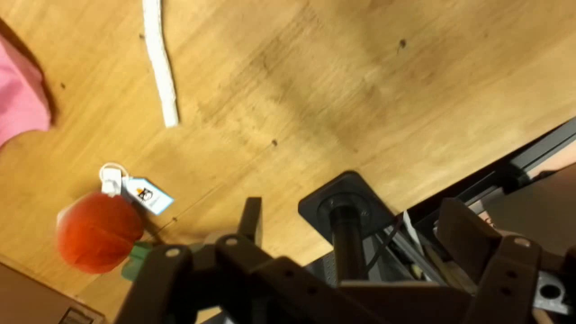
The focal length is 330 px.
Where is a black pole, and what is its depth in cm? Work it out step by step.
Location: (344, 217)
Opposite edges: (333, 245), (361, 242)
Size in the image = sqrt((361 - 333)**2 + (245 - 242)**2) = 28 px
True size ~ 2.7 cm
Depth = focal length * true size / size in the image = 330 * 2.7 / 28 = 31.8 cm
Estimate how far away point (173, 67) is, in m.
0.28
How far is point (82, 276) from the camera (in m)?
0.44
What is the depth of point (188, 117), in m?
0.31
